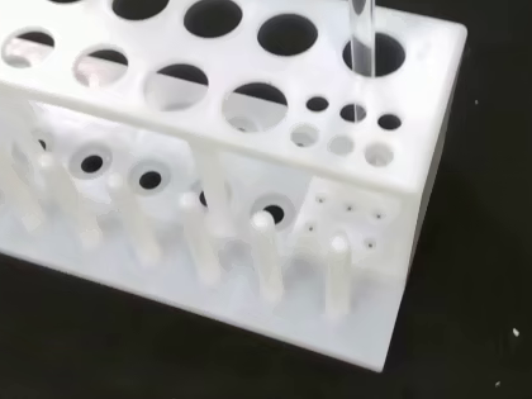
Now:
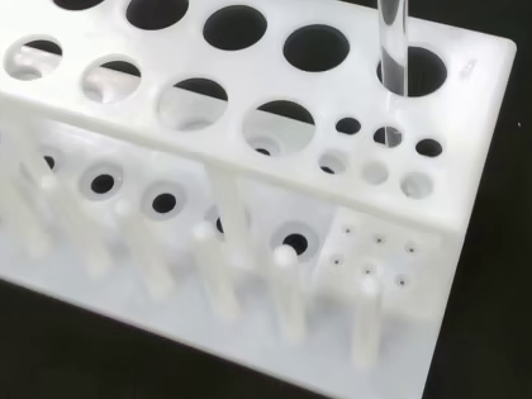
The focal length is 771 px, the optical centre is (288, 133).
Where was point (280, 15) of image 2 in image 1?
[254, 6]
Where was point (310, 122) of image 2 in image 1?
[284, 102]
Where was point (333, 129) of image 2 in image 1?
[304, 107]
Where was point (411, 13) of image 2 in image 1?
[377, 3]
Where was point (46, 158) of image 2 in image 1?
[39, 141]
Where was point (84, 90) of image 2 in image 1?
[76, 77]
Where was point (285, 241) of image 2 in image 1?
[263, 210]
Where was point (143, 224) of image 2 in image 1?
[133, 198]
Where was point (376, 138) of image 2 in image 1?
[343, 114]
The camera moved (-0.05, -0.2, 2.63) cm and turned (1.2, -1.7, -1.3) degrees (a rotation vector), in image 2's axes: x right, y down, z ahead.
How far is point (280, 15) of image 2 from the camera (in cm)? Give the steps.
Same point in image 1: (254, 6)
Lens distortion: small
Without the rotation = (254, 6) rotated by (-1.2, 1.7, 1.3) degrees = (280, 22)
Shift in y = 22 - 15 = 7 px, too small to triangulate
Estimated depth ≈ 25.5 cm
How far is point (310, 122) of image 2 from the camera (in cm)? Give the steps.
Same point in image 1: (284, 102)
Lens distortion: small
Without the rotation = (284, 102) rotated by (-1.2, 1.7, 1.3) degrees = (307, 118)
Shift in y = 118 - 122 = -4 px, too small to triangulate
Estimated depth ≈ 33.5 cm
